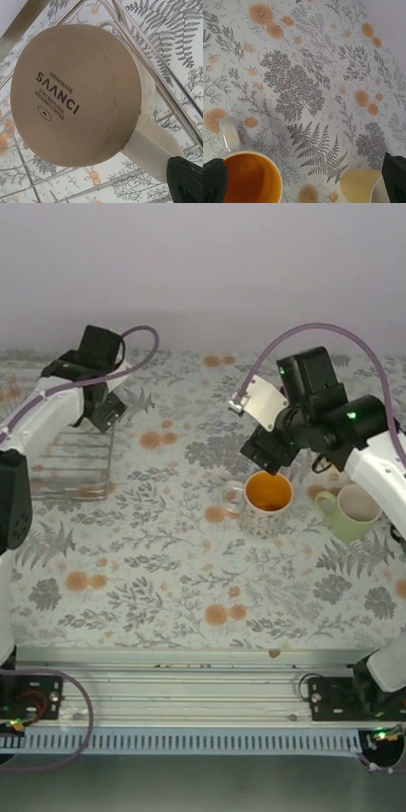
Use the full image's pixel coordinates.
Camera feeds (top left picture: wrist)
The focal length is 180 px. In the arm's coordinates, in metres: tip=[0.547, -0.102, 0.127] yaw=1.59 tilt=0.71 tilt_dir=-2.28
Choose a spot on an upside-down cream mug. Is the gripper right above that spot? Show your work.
Upside-down cream mug: pixel (74, 93)
Going straight down, the gripper lands at: (89, 161)
Error right in the image ≈ -0.006 m
Error up in the image ≈ 0.039 m
Image right, in the arm's axes = (cos(yaw), sin(yaw)) = (cos(1.59), sin(1.59)) = (-0.019, 1.000)
Image up, in the arm's axes = (-sin(yaw), cos(yaw)) = (-1.000, -0.019)
Move = error right * image right + error up * image up = -0.006 * (-0.019, 1.000) + 0.039 * (-1.000, -0.019) = (-0.039, -0.007) m
Goal = tip + move = (0.547, -0.102) + (-0.039, -0.007) = (0.508, -0.109) m
Length of the move = sqrt((-0.039)^2 + (-0.007)^2) = 0.040 m
Lined up (within 0.02 m)? 0.040 >= 0.02, so no
